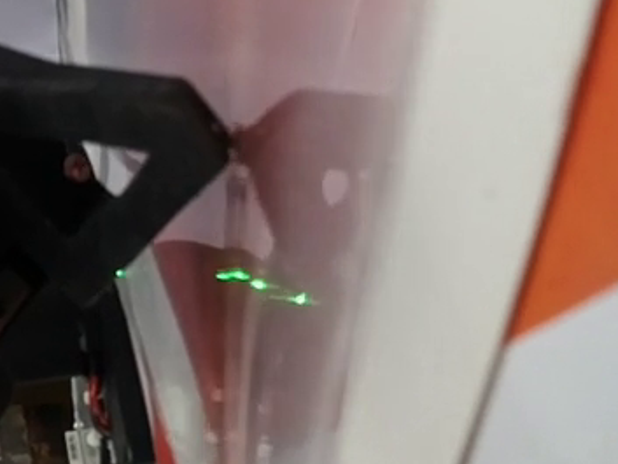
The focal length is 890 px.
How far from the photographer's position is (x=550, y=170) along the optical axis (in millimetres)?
65

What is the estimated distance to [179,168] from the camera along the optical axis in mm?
151

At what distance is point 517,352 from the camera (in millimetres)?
72

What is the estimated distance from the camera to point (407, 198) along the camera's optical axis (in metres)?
0.09

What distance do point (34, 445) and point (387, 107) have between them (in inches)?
36.07

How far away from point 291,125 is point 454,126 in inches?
1.80

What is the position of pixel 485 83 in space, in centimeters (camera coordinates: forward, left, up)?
(7.1, -1.4, 1.2)

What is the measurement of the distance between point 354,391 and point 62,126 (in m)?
0.08

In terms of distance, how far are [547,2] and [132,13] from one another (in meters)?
0.19

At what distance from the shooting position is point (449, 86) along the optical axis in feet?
0.25

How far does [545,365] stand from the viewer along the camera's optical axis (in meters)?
0.07

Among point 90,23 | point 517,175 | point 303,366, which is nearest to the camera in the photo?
point 517,175

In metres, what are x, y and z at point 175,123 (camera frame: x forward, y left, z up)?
(0.142, 0.021, 0.017)

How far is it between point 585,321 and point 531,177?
1.2 cm

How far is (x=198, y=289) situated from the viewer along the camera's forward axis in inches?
7.63

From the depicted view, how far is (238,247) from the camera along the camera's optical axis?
0.507ft

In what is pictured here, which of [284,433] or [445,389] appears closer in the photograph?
[445,389]

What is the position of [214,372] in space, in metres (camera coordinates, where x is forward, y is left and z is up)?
(0.188, 0.020, -0.030)

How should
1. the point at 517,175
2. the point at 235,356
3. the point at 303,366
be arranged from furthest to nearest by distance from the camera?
the point at 235,356 > the point at 303,366 > the point at 517,175

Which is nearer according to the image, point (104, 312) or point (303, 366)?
point (303, 366)

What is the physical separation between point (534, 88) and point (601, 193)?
0.01m

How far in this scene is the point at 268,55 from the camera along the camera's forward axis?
12.6 centimetres

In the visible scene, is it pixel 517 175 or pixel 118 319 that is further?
pixel 118 319
